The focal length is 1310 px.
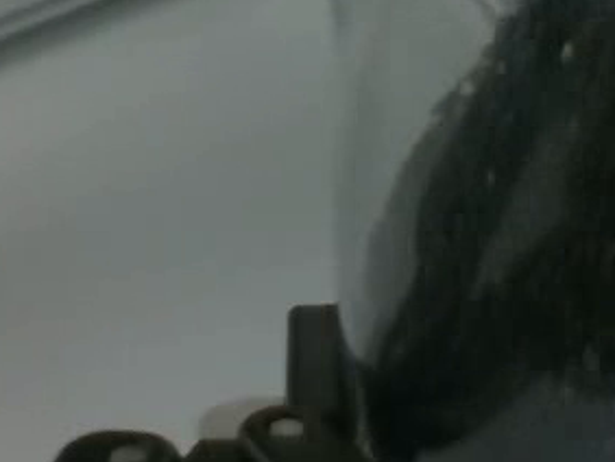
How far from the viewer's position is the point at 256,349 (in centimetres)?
74.0

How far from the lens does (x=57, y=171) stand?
2.816ft

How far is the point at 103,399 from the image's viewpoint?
72.9cm

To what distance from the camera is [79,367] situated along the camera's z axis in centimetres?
74.6

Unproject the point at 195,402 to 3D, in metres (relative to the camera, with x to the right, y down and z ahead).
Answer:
(-0.060, 0.092, 0.719)

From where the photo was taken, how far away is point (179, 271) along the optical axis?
78.7 centimetres

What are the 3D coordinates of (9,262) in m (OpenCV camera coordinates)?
(-0.181, 0.019, 0.808)

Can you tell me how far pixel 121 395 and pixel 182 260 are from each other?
9.8 cm

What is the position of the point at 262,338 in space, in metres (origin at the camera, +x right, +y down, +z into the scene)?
(-0.025, 0.060, 0.744)

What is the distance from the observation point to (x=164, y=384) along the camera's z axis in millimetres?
731

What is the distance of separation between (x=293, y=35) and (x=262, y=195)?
15.7cm

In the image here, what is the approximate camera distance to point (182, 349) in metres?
0.75

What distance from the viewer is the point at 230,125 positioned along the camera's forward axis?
0.87 meters

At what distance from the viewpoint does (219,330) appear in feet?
2.47
